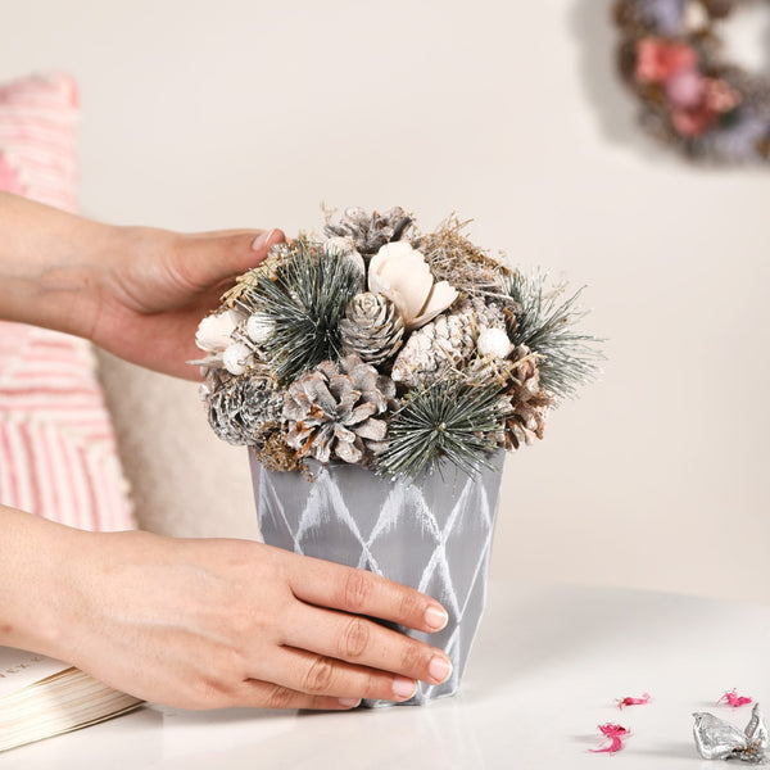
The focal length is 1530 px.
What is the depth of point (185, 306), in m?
0.954
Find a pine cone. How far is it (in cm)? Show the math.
Location: (339, 411)
Edge pixels: (288, 443), (390, 379)
Size in pixels = √((390 − 288)² + (443 − 379)²) = 120 px
True size ≈ 5.3 cm
Depth = focal length × true size ÷ size in pixels = 1530 × 5.3 ÷ 120 = 67.6 cm
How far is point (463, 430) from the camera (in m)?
0.672
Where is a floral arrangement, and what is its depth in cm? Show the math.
Location: (389, 350)
Edge pixels: (193, 362), (593, 347)
Size in pixels = √((593 − 193)² + (362 − 347)²) = 400 px
True size ≈ 18.0 cm
Depth = focal length × true size ÷ size in pixels = 1530 × 18.0 ÷ 400 = 68.8 cm
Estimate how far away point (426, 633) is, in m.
0.715
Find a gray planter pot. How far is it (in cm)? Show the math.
Location: (394, 538)
Edge pixels: (253, 466), (484, 584)
Size in pixels = √((484 − 253)² + (584 − 466)²) = 259 px
True size ≈ 11.9 cm
Depth = focal length × true size ÷ size in pixels = 1530 × 11.9 ÷ 259 = 70.3 cm
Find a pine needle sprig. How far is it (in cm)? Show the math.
Location: (302, 308)
Edge pixels: (281, 384), (320, 247)
Size in pixels = √((320 − 281)² + (384 − 247)²) = 142 px
True size ≈ 6.4 cm
Depth = focal length × true size ÷ size in pixels = 1530 × 6.4 ÷ 142 = 69.0 cm
